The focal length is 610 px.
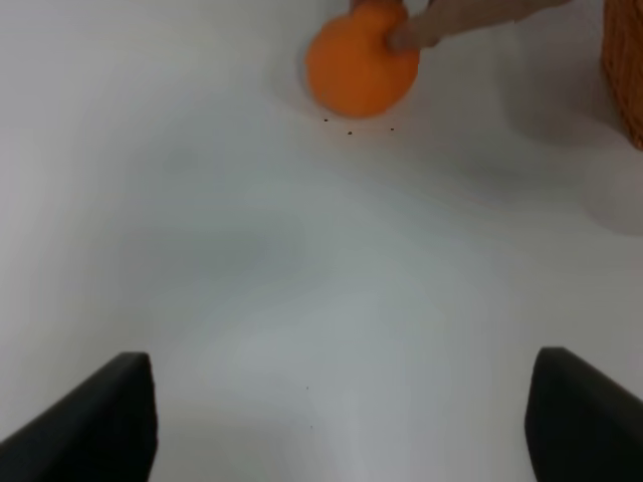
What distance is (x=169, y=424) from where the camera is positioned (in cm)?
36.0

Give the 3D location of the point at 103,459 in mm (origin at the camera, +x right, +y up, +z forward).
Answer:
(-36, -35, 99)

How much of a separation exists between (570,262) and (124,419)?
1.215ft

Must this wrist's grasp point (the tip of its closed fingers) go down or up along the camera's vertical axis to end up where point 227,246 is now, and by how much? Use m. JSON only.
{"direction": "up", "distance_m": 0.029}

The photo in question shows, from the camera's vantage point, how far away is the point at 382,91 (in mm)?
444

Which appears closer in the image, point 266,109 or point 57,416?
point 57,416

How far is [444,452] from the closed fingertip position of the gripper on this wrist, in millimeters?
252

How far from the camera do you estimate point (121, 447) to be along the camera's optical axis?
0.345 ft

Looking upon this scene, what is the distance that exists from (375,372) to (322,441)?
2.08 inches

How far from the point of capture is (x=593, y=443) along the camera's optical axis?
98 millimetres

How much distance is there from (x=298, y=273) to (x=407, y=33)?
0.567ft

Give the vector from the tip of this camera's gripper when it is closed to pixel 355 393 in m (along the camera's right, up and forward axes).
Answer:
(0.013, -0.060, 0.245)

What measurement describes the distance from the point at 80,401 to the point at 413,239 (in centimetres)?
34.4

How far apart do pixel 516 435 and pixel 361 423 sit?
9.0cm

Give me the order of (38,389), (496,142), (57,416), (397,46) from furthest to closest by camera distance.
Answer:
(496,142) → (397,46) → (38,389) → (57,416)

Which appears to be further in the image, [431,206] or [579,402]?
[431,206]

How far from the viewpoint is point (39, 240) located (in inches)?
16.77

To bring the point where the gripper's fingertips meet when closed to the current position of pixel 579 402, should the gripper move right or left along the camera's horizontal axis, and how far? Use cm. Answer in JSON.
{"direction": "right", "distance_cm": 3.8}

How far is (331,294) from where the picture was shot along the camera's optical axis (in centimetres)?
40.4

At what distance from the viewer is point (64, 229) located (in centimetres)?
43.1

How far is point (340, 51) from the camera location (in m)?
0.439

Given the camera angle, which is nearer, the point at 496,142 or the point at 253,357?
the point at 253,357

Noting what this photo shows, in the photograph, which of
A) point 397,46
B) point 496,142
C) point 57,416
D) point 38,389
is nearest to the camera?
point 57,416

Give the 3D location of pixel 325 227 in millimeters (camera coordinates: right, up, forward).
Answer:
(-2, 12, 432)

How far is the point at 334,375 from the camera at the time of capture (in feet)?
1.230

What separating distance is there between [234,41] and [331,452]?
35.8cm

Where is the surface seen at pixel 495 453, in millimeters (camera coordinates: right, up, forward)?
(96, -119, 351)
